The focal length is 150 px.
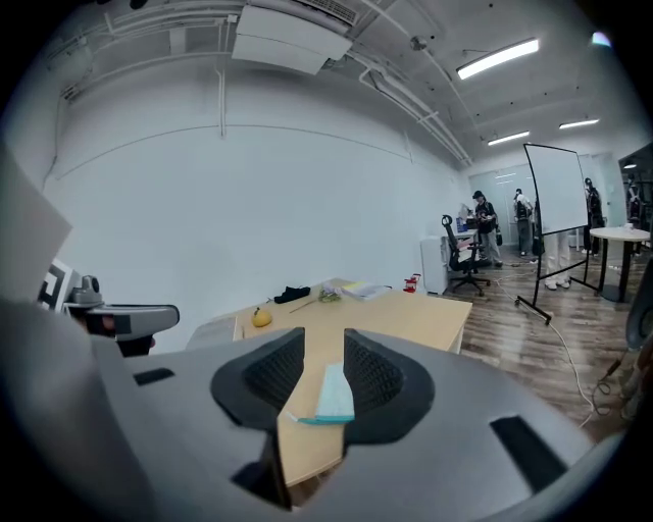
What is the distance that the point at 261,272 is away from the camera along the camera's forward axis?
40.08 inches

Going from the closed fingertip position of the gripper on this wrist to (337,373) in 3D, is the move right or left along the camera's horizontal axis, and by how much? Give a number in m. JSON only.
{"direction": "right", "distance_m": 0.034}

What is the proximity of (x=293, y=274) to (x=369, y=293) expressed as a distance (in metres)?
0.586

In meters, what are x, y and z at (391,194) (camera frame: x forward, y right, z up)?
(1.778, 0.824, 0.782)

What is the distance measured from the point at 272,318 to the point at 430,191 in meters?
3.161

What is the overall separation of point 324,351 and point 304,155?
141.0 centimetres

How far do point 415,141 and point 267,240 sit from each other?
3296 millimetres

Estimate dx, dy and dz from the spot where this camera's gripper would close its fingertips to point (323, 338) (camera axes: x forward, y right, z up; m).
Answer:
(0.413, 0.000, -0.248)

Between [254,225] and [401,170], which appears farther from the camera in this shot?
[401,170]

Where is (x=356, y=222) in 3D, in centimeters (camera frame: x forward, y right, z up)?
(146.7, 30.1, 32.8)

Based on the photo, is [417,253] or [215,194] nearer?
[215,194]

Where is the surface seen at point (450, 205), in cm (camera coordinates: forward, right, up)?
(301.2, 299.6, 122.4)

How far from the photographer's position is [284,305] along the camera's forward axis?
91.8cm

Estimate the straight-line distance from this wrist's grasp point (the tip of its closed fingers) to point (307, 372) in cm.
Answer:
38.2

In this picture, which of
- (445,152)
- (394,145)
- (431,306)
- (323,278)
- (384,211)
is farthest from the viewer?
(445,152)

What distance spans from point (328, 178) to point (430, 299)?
1225 mm

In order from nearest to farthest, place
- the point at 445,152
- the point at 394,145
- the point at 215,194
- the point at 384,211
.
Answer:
the point at 215,194
the point at 384,211
the point at 394,145
the point at 445,152

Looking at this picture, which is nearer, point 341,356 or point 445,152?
point 341,356

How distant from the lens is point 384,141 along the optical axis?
1.798m

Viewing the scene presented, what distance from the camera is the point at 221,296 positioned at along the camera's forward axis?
2.872 ft

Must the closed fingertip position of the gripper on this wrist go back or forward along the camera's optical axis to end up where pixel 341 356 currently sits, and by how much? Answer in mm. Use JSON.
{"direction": "forward", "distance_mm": 310}

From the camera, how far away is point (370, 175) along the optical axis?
1605 millimetres

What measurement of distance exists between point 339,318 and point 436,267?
6.795ft

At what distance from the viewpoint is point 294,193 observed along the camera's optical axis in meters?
1.148

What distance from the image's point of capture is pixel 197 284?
79.9cm

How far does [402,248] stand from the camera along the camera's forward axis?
1860mm

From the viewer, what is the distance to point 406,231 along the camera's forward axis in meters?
1.919
